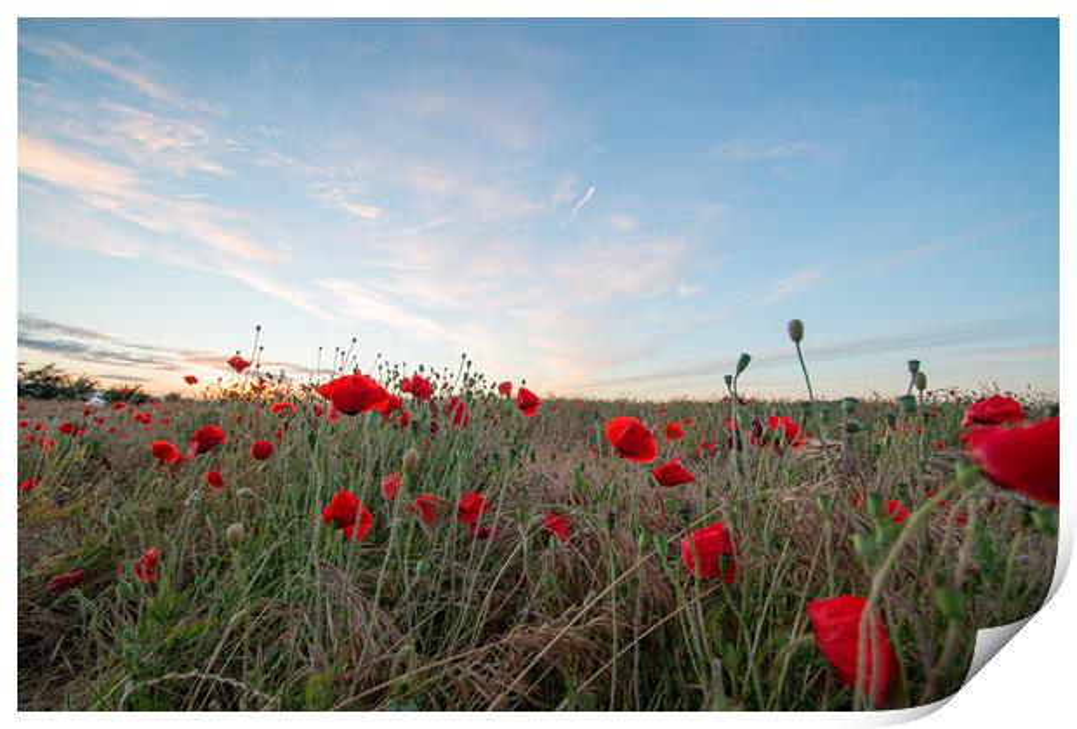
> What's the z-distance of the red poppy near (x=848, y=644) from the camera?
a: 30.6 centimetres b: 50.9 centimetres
b
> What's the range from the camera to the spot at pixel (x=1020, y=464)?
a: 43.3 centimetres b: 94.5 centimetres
a
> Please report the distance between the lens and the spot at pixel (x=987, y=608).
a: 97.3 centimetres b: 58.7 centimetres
b
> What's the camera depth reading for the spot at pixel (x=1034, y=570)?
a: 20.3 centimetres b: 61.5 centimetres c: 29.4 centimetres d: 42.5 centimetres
b
